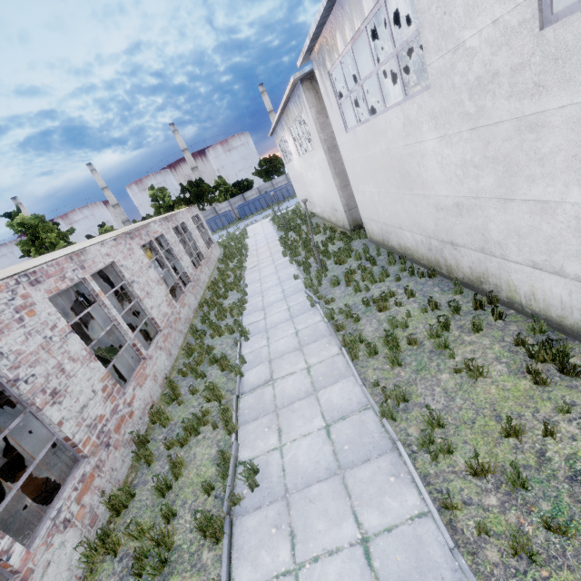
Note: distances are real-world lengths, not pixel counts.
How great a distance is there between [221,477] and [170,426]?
2.99 meters

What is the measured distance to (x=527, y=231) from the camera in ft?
17.2

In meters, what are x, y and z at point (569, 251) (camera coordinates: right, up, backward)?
(4.46, 0.63, -4.64)

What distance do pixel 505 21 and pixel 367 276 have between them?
23.7ft

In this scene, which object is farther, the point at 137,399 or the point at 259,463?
the point at 137,399

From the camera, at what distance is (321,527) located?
4.26 metres

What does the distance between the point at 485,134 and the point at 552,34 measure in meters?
1.64

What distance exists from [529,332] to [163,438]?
876 centimetres

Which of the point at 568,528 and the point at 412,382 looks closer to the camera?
the point at 568,528

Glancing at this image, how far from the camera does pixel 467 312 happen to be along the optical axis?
278 inches

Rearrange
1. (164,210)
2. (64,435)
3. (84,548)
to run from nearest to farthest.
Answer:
1. (84,548)
2. (64,435)
3. (164,210)

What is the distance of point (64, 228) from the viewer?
78.9m

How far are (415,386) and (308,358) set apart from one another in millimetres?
2996

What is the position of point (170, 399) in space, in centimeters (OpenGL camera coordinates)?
(-361, -328, -871)

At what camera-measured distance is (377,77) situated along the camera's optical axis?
7.75m

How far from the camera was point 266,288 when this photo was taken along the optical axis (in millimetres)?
14430

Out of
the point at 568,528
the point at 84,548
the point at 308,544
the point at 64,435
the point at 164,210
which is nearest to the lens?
the point at 568,528

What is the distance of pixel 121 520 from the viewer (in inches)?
229

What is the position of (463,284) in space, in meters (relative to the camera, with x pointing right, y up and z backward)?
(4.74, 0.16, -7.96)

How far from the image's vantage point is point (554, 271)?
507 cm

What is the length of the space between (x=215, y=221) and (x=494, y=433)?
4820 centimetres

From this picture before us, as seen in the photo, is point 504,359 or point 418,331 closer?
point 504,359

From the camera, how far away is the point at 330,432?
18.5 ft
